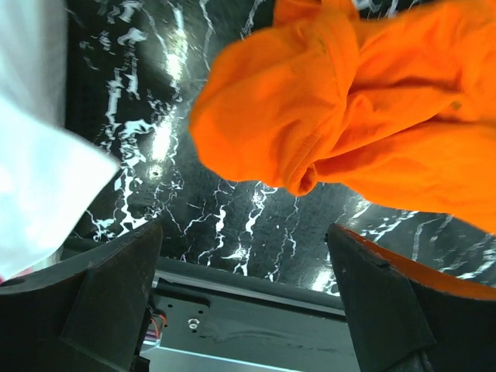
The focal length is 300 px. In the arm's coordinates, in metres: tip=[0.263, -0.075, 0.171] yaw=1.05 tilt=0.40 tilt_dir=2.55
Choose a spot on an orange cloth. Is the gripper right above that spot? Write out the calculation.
Orange cloth: at (380, 108)
Going straight down, the gripper lands at: (243, 172)
Gap right in the picture ≈ 0.105 m
Gap up in the picture ≈ 0.038 m
Picture right, in the arm's axes = (cos(yaw), sin(yaw)) = (cos(1.05), sin(1.05)) = (0.498, 0.867)
Picture up, in the arm's axes = (-sin(yaw), cos(yaw)) = (-0.867, 0.498)
Move = gap right × picture right + gap up × picture up = 0.105 × (0.498, 0.867) + 0.038 × (-0.867, 0.498) = (0.019, 0.110) m
Goal = tip + move = (0.263, -0.075) + (0.019, 0.110) = (0.282, 0.035) m
Distance to move = √(0.019² + 0.110²) = 0.112 m
Lined up (within 0.02 m)? 0.112 ≥ 0.02, so no
